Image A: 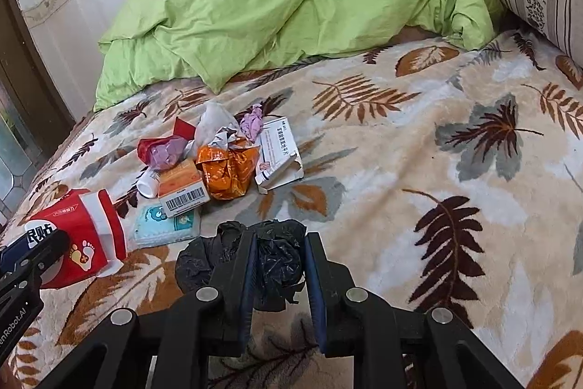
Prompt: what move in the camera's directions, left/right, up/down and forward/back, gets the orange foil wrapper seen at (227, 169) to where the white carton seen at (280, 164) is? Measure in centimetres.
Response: 5.4 right, 0.6 up, 0.5 back

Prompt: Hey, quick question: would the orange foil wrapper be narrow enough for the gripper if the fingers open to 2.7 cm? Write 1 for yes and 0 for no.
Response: 0

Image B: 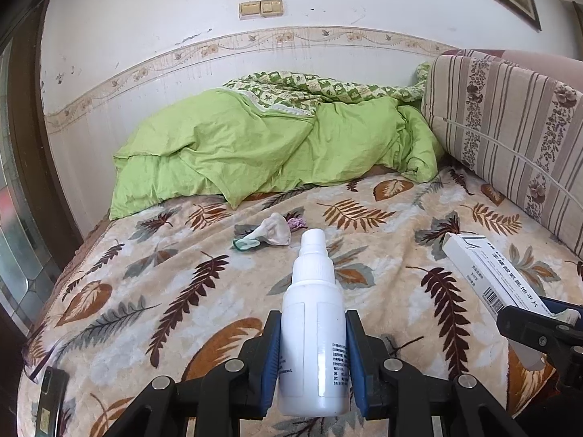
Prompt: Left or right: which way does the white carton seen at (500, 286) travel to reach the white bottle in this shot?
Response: left

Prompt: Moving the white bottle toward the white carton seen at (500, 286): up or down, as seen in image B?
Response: up

